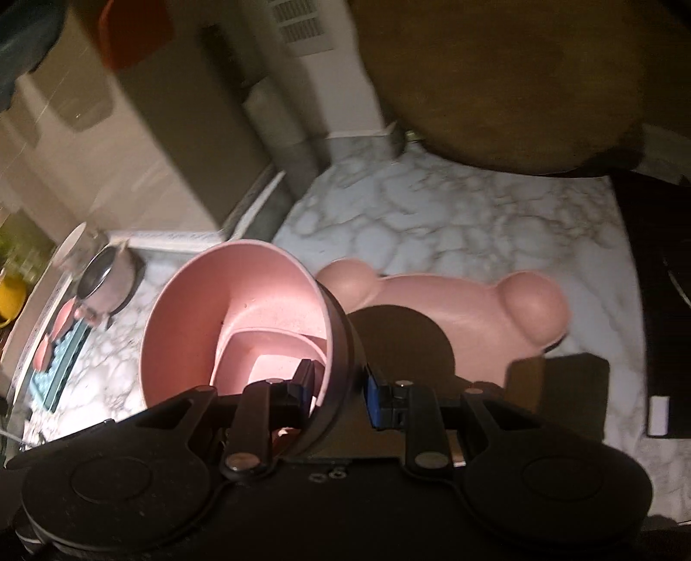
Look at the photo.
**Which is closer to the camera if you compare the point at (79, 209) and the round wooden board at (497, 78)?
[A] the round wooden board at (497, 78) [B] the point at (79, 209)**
A

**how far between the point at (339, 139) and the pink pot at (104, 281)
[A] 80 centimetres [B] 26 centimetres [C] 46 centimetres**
C

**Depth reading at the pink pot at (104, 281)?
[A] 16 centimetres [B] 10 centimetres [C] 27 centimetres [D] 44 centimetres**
D

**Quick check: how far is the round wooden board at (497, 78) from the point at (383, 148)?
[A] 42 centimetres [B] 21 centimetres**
B

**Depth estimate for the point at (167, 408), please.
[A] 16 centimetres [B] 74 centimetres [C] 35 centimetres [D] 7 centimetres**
D

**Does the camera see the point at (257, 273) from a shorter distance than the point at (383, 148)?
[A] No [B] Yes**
B

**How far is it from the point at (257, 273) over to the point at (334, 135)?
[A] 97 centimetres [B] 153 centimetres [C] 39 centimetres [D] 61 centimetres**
C

